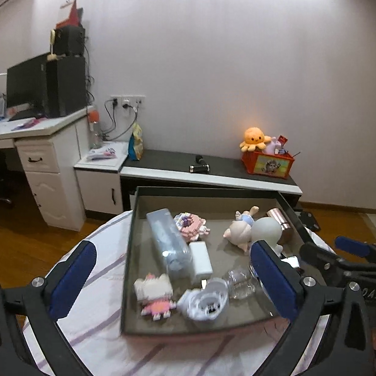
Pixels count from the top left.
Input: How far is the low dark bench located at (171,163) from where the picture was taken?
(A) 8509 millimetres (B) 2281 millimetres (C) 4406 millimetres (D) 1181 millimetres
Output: D
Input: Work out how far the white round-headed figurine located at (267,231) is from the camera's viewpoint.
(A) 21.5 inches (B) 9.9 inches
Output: B
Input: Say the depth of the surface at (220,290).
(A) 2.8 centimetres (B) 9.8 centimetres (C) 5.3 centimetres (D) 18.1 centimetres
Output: D
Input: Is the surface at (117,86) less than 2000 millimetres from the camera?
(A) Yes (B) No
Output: A
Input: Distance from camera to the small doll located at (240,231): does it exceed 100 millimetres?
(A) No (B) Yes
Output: B
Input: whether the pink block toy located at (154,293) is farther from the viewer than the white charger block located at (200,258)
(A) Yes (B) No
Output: B
